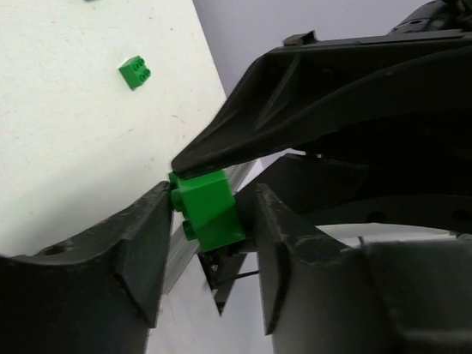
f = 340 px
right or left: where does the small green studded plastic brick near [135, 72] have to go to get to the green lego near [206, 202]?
Right
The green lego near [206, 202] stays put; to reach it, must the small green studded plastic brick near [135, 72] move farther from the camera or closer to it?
Closer
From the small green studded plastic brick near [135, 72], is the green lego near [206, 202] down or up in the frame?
Down
